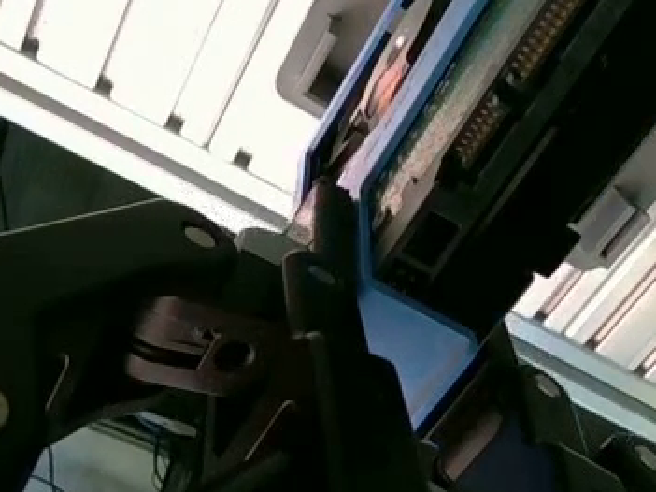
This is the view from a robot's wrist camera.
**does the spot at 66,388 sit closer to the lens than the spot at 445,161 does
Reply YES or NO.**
YES

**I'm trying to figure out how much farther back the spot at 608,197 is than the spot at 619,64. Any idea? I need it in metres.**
0.275

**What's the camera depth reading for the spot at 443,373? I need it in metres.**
0.134

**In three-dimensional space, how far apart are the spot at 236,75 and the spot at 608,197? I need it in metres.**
0.203

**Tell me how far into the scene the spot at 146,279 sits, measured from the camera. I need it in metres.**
0.098

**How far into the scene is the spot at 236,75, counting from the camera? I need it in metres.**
0.387

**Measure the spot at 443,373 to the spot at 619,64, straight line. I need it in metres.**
0.059

